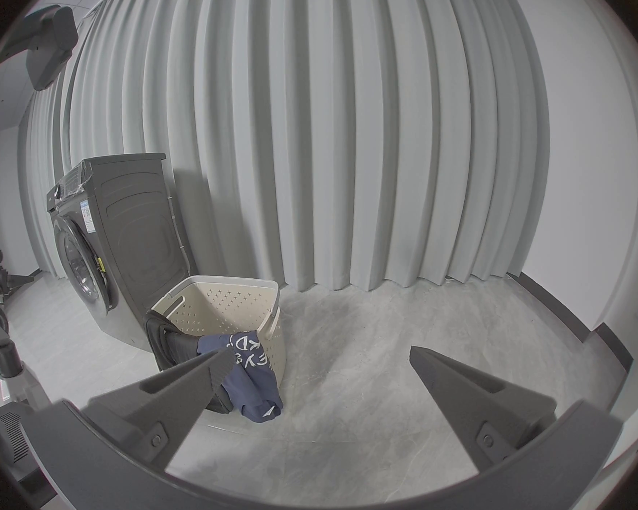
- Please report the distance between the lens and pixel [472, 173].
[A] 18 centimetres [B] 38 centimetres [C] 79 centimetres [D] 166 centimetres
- C
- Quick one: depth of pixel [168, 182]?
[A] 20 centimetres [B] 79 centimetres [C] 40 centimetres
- B
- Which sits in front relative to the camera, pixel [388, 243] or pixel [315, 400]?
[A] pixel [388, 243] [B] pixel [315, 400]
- B
